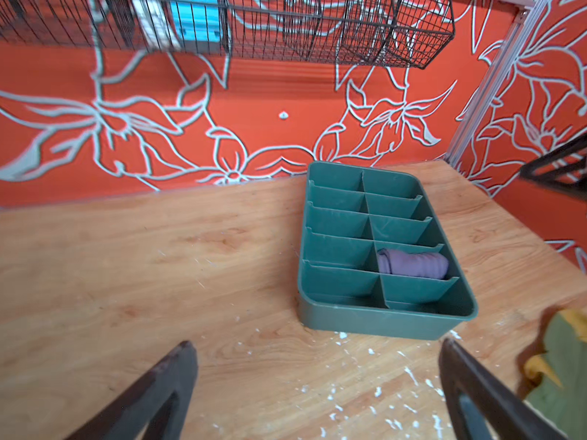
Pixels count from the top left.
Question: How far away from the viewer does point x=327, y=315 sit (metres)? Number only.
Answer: 0.318

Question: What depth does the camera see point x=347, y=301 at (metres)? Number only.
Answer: 0.380

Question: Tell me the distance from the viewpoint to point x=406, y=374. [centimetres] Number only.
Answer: 32.1

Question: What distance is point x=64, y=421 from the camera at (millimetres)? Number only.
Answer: 283

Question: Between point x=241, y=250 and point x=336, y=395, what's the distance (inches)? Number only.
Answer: 9.9

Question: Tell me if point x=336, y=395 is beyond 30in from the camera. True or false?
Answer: False.

